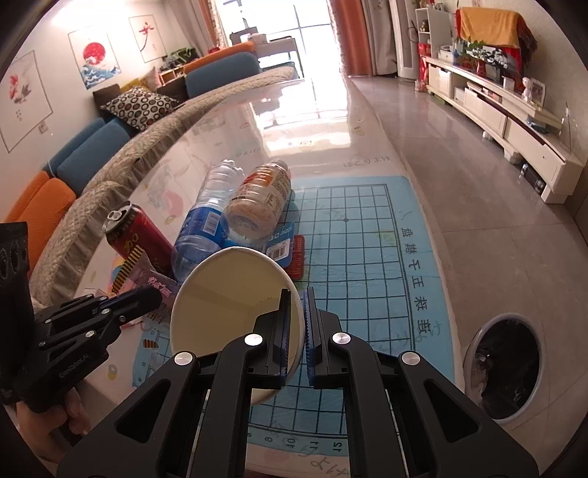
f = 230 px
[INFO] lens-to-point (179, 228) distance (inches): 13.8
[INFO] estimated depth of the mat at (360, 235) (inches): 10.3
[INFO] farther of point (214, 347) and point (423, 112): point (423, 112)
